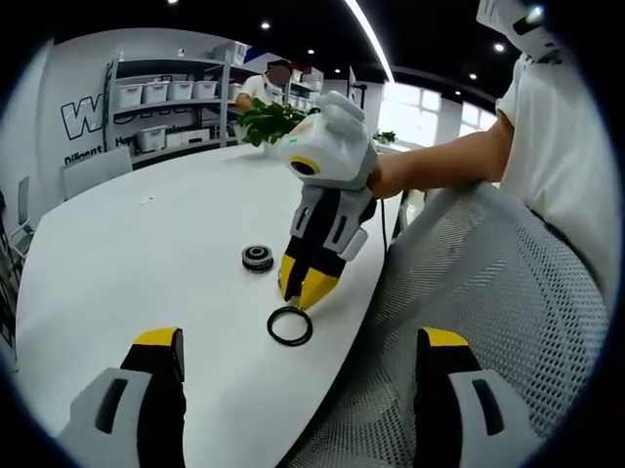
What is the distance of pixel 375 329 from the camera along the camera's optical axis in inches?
8.96

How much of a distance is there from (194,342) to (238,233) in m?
0.213

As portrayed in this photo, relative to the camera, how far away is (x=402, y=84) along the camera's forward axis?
403.9 centimetres

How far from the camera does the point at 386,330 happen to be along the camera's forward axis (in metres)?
0.210

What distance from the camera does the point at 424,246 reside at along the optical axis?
266 millimetres

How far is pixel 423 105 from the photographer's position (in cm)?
407.6

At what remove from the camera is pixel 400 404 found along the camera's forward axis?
0.113m

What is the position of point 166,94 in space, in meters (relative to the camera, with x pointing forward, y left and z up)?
(1.370, 1.478, 1.504)

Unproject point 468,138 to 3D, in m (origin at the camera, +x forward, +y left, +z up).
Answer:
(0.217, -0.245, 0.152)

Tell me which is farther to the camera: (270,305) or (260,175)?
(260,175)

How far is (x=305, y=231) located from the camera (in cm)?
21.5

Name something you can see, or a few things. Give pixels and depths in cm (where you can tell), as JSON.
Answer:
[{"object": "wheel", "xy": [259, 257], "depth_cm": 26.6}, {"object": "ring", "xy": [290, 327]}, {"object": "mesh chair", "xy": [469, 264]}]

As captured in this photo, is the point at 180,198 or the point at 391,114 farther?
the point at 391,114

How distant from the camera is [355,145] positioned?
0.514 ft

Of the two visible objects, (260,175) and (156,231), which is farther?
(260,175)

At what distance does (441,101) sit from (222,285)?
632.7 centimetres

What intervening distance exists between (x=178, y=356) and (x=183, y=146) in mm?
2534

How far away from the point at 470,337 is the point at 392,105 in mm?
6104
